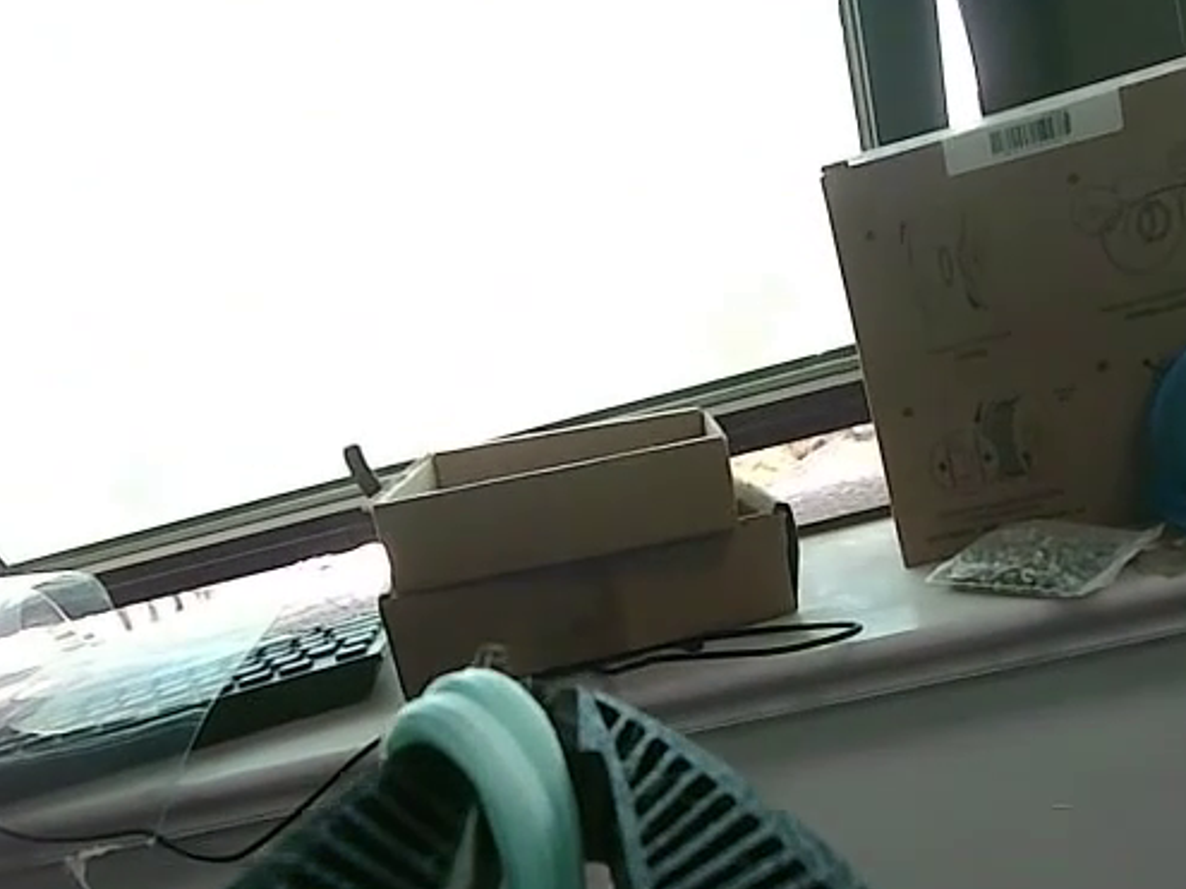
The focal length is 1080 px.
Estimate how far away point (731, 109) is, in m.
0.770
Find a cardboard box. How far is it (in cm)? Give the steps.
Location: (1036, 255)
Endpoints: (1051, 101), (1139, 514)
Apparent size = sqrt((1139 - 1051)**2 + (514 - 101)**2) = 422 px
Physical size ~ 18.2 cm
Depth = focal length * physical size / apparent size = 1080 * 18.2 / 422 = 46.6 cm
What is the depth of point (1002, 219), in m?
0.456
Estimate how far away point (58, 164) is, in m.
0.770
